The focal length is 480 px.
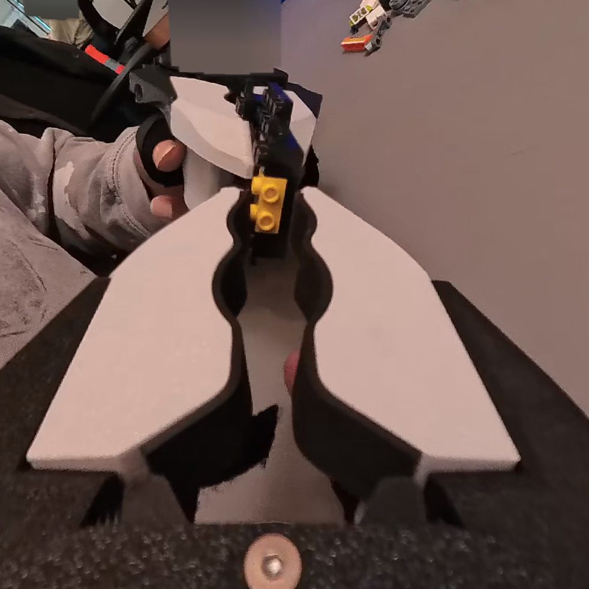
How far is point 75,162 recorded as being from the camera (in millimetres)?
401

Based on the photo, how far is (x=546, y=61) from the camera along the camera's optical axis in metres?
0.238

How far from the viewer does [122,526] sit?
0.186ft

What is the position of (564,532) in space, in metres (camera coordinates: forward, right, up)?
(0.062, 0.031, -0.026)

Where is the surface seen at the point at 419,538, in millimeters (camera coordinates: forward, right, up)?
(57, 13, -25)

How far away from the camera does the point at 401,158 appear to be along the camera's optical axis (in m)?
0.275

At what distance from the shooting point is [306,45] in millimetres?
442

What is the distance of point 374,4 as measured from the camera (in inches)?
15.10

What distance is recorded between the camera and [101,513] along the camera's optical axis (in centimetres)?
6.4

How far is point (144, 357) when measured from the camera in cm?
7.9

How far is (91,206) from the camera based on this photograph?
14.40 inches
